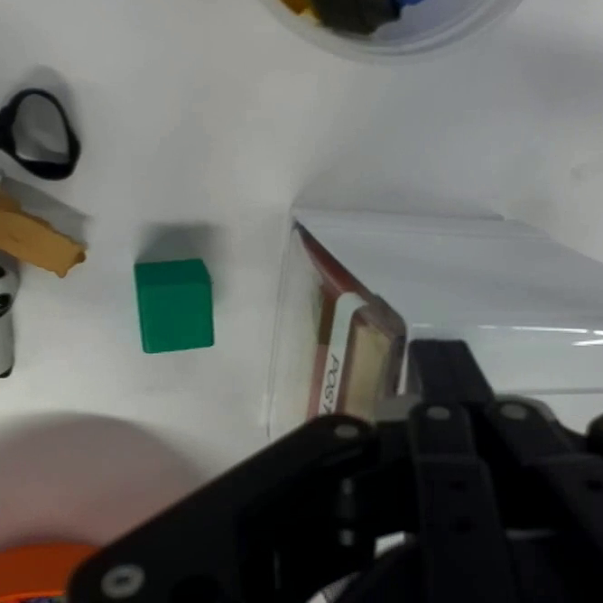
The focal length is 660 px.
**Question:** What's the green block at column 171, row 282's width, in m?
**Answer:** Around 0.029 metres, I'd say.

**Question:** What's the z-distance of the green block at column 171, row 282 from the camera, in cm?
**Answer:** I'd estimate 27.0 centimetres.

